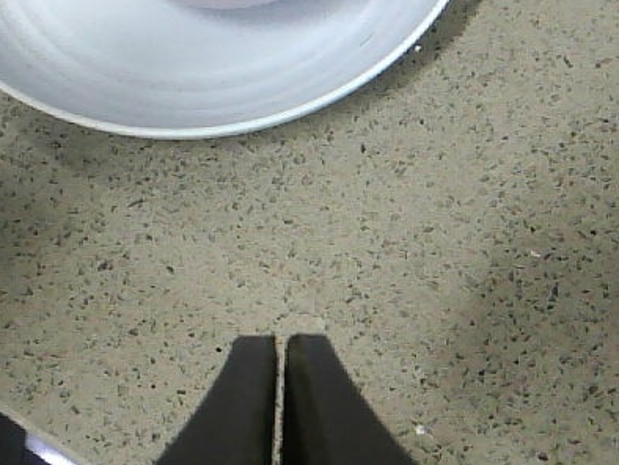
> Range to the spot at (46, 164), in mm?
Around 281mm.
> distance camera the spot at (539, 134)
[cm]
Around 28.6cm.
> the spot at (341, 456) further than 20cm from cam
No.
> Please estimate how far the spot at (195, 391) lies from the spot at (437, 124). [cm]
Around 12.9cm.
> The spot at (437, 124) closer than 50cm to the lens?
Yes.
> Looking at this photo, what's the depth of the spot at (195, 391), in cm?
Around 25.6cm.
